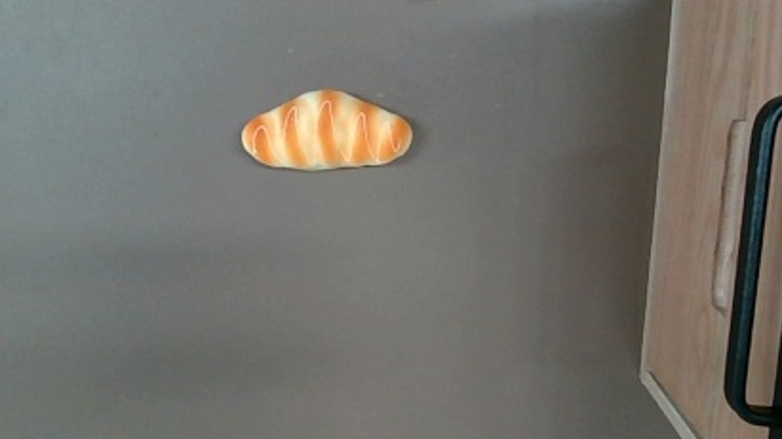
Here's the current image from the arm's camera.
- Longest visible extent of the small orange striped bread roll, in cm?
- around 13.3 centimetres
- Teleop here, how wide is the small orange striped bread roll so I can set the jaws, in cm?
- around 6.2 centimetres
